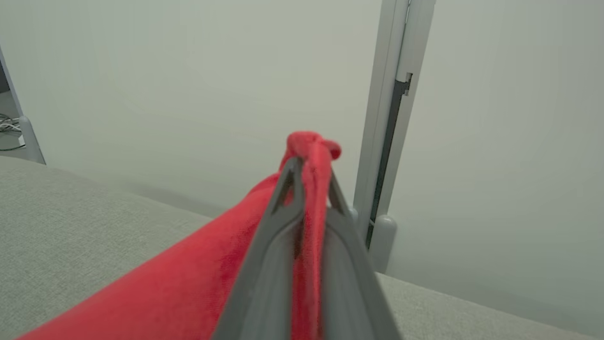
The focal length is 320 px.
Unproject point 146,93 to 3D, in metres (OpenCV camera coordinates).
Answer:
(-0.327, -0.161, 0.645)

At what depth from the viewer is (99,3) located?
58.7 cm

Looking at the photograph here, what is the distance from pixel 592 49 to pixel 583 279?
1.157 feet

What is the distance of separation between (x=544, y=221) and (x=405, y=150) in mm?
229

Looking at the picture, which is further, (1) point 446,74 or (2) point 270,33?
(2) point 270,33

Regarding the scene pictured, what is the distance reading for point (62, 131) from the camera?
0.835 metres

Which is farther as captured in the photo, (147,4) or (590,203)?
(147,4)

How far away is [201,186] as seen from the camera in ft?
2.328

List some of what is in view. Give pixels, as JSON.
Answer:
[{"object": "red garment", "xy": [158, 318]}]

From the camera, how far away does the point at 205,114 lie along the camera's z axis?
60.8 cm

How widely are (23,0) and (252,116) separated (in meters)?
0.614

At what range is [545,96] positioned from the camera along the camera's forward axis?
379mm

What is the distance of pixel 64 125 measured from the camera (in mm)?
818

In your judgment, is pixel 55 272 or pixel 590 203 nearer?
pixel 55 272

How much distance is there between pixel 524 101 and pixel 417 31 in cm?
16.8

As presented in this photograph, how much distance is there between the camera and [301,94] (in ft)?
1.673

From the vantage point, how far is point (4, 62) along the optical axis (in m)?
0.800

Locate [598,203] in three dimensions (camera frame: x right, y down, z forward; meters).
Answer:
(0.410, 0.047, 0.412)
